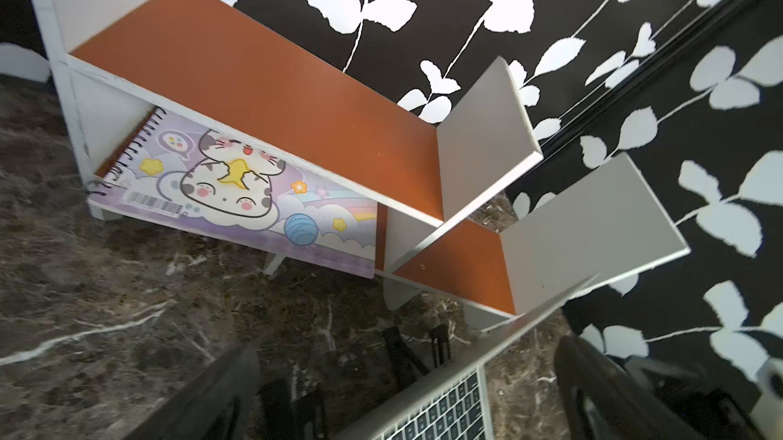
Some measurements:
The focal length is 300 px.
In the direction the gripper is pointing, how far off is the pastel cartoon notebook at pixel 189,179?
22 cm.
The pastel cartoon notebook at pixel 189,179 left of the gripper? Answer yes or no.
Yes.
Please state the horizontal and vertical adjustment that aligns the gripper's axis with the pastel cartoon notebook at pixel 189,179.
Left by 22 cm, down by 4 cm.
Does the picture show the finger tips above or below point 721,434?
Above.
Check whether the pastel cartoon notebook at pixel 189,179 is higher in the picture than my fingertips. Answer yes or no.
Yes.
